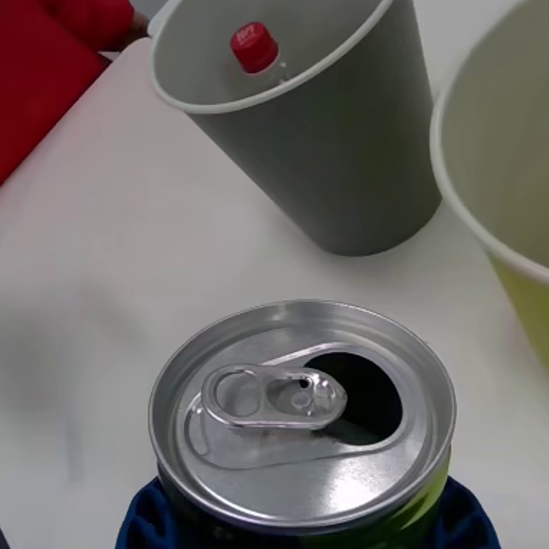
Please work out how wide the red cap is. Tell me briefly. -> 3.1 cm
the depth at the red cap? Tell me briefly. -> Estimated at 41.8 cm.
